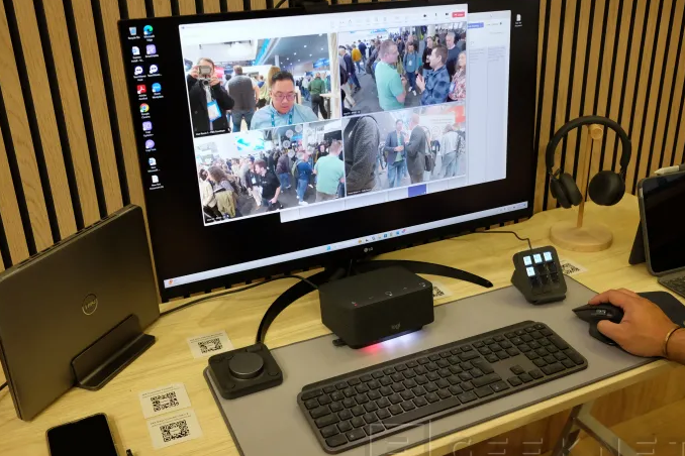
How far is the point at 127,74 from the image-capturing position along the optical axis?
42.9 inches

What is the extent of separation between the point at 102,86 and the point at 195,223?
0.34m

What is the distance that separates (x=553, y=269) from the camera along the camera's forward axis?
4.45 feet

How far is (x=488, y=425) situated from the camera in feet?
3.35

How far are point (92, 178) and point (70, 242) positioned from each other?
300mm

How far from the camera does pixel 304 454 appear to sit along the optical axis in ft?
3.17

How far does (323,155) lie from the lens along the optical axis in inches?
49.8

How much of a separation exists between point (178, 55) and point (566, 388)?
33.5 inches

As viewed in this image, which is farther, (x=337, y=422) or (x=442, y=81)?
(x=442, y=81)

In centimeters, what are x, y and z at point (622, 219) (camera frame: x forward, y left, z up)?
(173, -74, 2)

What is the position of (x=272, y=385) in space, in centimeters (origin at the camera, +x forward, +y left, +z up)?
(112, 12, -27)

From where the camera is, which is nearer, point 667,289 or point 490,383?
point 490,383

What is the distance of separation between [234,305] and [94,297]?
0.31 m

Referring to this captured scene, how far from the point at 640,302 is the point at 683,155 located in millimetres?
1085

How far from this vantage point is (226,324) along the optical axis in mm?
1317

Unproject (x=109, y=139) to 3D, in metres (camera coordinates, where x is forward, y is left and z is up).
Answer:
(1.34, 0.47, 0.18)

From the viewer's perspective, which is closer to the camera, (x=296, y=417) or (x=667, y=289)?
(x=296, y=417)

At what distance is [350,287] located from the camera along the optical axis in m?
1.25

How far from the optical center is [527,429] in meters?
2.13

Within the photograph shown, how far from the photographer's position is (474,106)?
1377 millimetres

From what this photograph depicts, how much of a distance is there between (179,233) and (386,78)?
1.60 feet
